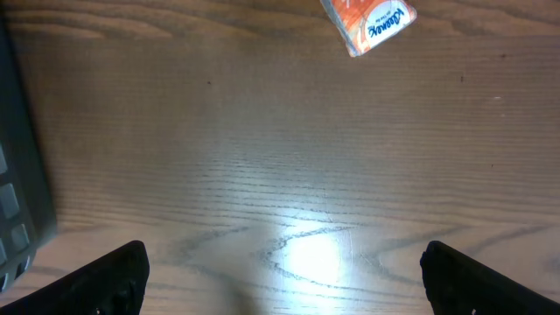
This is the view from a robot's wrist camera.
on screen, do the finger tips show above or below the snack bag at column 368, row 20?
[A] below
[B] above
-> [A] below
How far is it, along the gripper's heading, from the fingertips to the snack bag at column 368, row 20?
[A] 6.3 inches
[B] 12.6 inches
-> [A] 6.3 inches
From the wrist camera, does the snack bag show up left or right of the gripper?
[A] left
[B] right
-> [B] right
